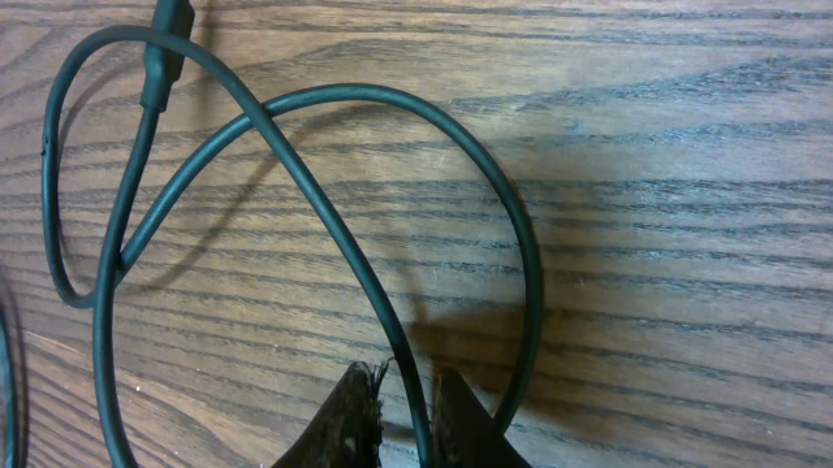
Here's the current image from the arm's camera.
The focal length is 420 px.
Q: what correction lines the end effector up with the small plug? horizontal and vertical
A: Move 6.9 cm left and 7.7 cm up.
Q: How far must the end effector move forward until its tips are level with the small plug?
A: Something like 6.2 cm.
